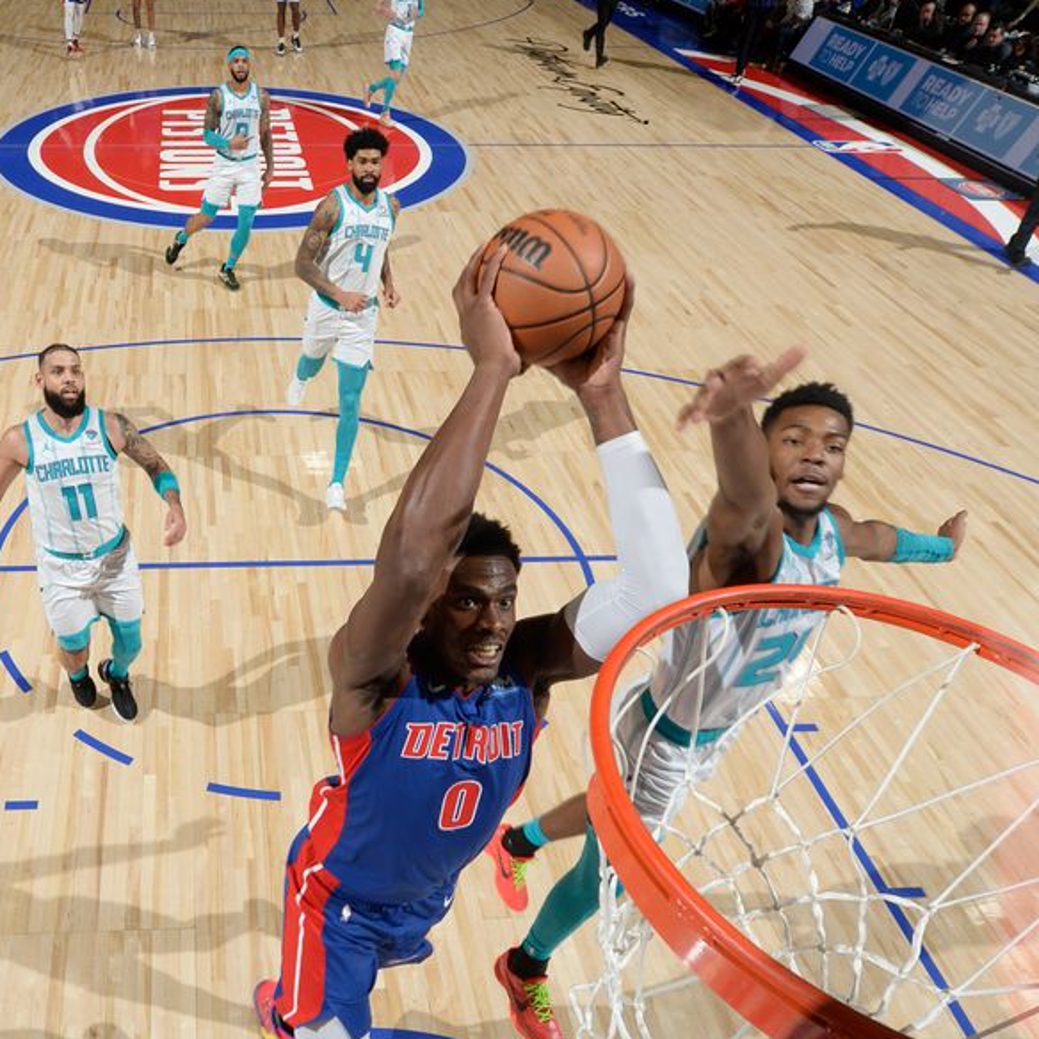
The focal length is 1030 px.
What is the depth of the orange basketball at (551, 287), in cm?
195.1
